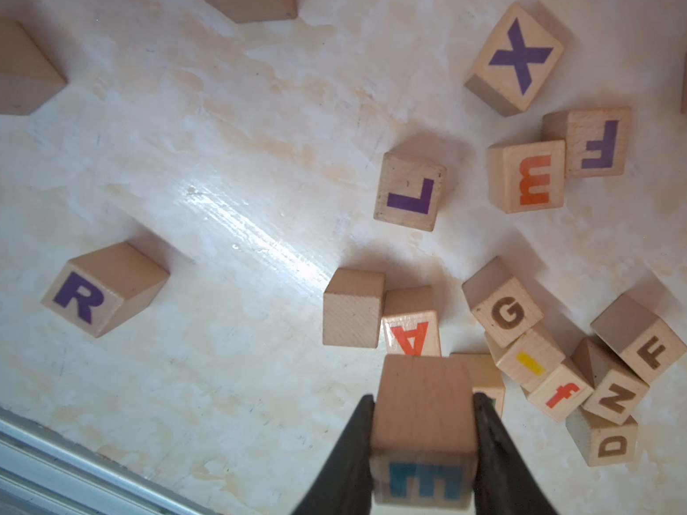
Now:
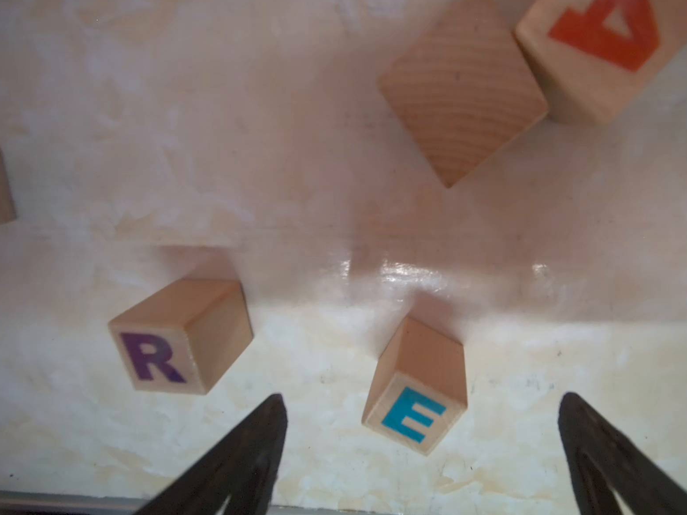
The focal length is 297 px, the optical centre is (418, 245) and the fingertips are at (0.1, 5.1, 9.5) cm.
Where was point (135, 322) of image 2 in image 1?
[91, 273]
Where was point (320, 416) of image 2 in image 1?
[147, 381]
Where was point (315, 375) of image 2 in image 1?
[169, 355]
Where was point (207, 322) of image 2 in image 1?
[138, 296]
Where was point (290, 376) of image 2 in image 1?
[150, 344]
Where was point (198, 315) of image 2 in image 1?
[137, 292]
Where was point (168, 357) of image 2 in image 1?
[94, 304]
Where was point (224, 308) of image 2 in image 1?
[152, 289]
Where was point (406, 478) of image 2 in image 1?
[175, 455]
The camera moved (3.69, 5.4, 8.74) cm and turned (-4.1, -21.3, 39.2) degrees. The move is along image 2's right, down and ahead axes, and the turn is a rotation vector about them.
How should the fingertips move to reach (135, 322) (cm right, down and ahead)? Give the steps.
Same point in image 1: (91, 273)
Lens distortion: small
Corrected for the turn = (91, 273) rotated by (4.1, 21.3, -39.2) degrees = (325, 369)
Shift in x = 325 − 135 = 190 px
Pixels from centre = 325 − 418 = -93 px
Depth = (focal length × move right − pixels from centre × move ahead) / shift = (297 × 3.69 − (-93) × 8.74) / 190 = (1095.93 − (-812.82)) / 190 = 1908.75 / 190 = 10.0 cm
Right of the camera = (x − centre x) × depth / focal length = (135 − 418) × 10.0 / 297 = -9.5 cm
Down from the camera = (y − centre y) × depth / focal length = (322 − 245) × 10.0 / 297 = 2.6 cm
Offset = (right, down, depth) − fingertips = (-9.5, 2.6, 10.0) − (0.1, 5.1, 9.5) = (-9.6, -2.5, 0.5) cm
Between the fingers? no
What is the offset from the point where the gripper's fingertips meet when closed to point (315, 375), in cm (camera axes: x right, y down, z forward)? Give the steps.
Same point in image 1: (169, 355)
Lens distortion: small
Corrected for the turn = (169, 355) rotated by (4.1, 21.3, -39.2) degrees = (405, 394)
Shift in x = 405 − 315 = 90 px
Pixels from centre = 405 − 418 = -13 px
Depth = (focal length × move right − pixels from centre × move ahead) / shift = (297 × 3.69 − (-13) × 8.74) / 90 = (1095.93 − (-113.62)) / 90 = 1209.55 / 90 = 13.4 cm
Right of the camera ≈ -4.7 cm
Down from the camera ≈ 5.5 cm
Offset = (right, down, depth) − fingertips = (-4.7, 5.5, 13.4) − (0.1, 5.1, 9.5) = (-4.8, 0.4, 3.9) cm
Between the fingers? no
